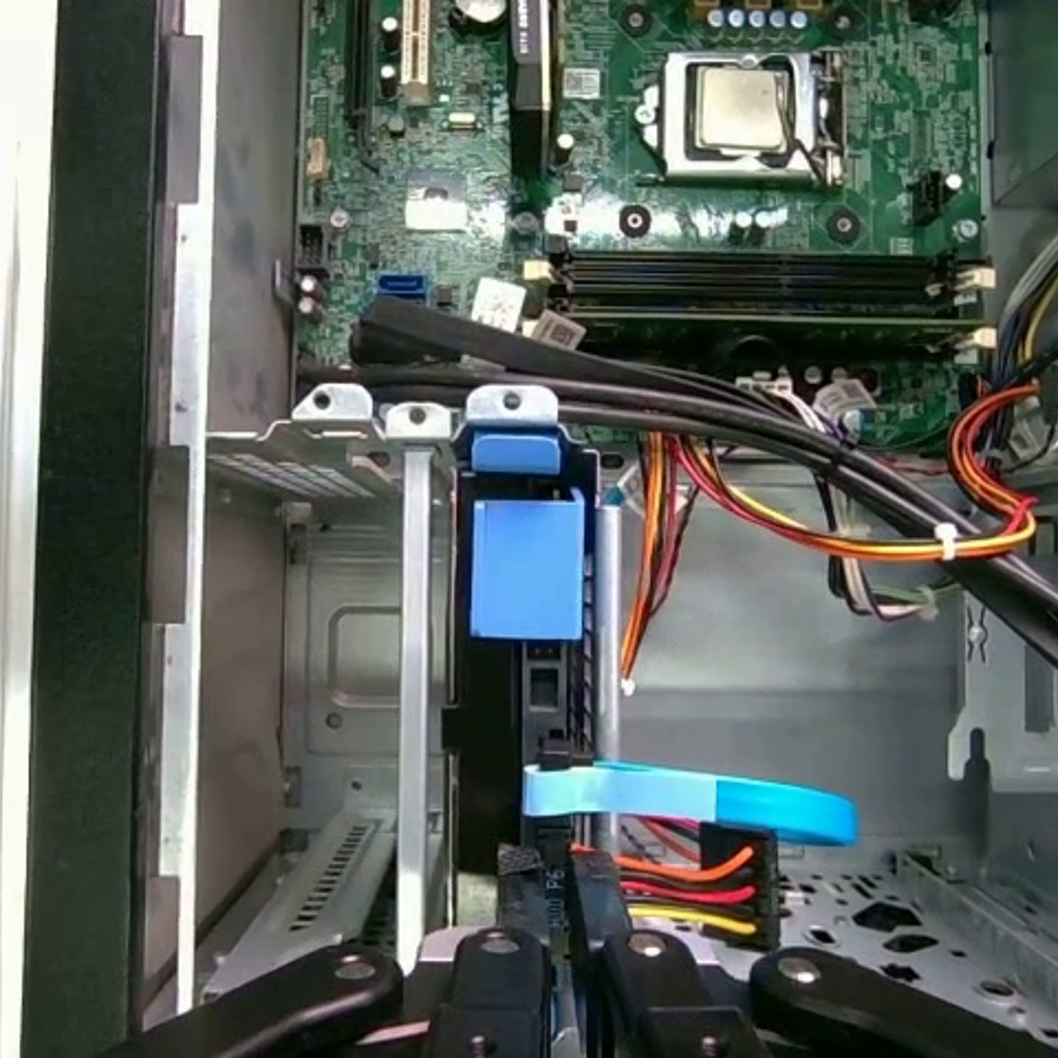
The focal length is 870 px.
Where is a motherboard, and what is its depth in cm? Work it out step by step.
Position in the image: (704, 186)
Edge pixels: (300, 222), (981, 222)
Span in the image = 981 - 300 = 681 px
Actual span ≈ 24.6 cm
Depth = focal length · actual span / span in the image = 870 · 24.6 / 681 = 31.4 cm
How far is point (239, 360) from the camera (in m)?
0.25
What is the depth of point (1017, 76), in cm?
30.6
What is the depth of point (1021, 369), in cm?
29.3
